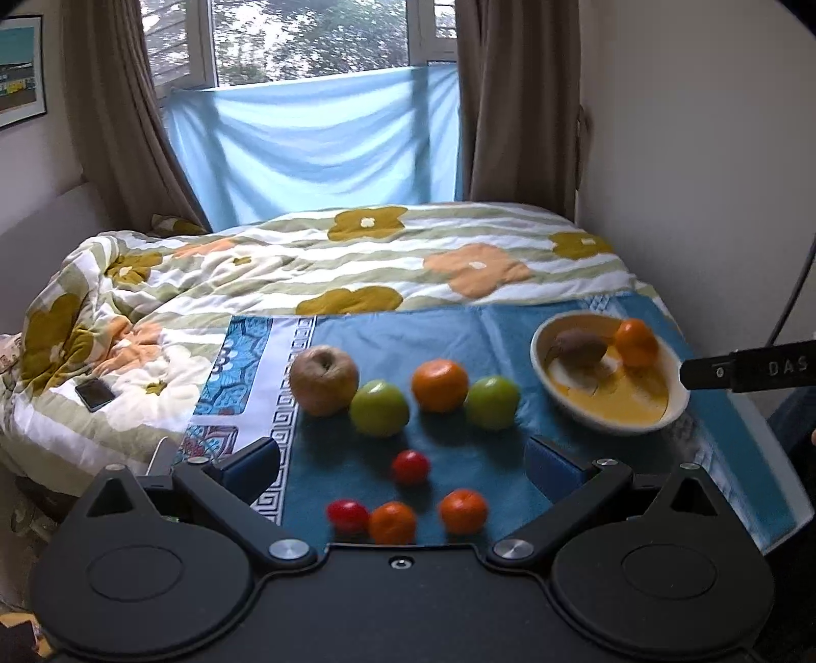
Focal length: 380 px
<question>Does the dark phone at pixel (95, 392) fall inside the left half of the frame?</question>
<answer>yes</answer>
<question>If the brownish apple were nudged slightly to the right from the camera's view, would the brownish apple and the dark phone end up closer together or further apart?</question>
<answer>further apart</answer>
